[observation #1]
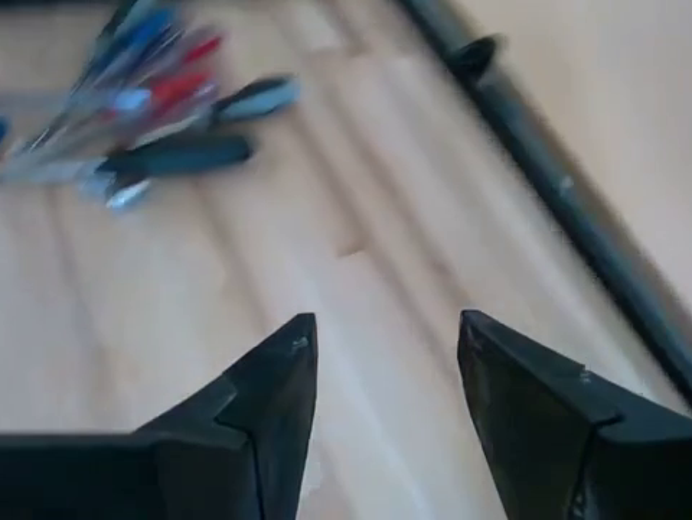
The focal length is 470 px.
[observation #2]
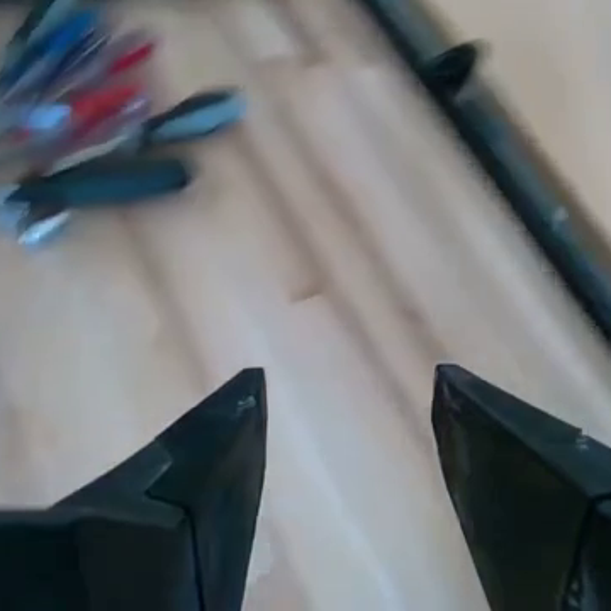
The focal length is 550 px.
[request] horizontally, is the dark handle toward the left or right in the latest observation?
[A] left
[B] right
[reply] A
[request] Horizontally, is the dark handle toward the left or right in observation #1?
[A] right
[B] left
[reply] B
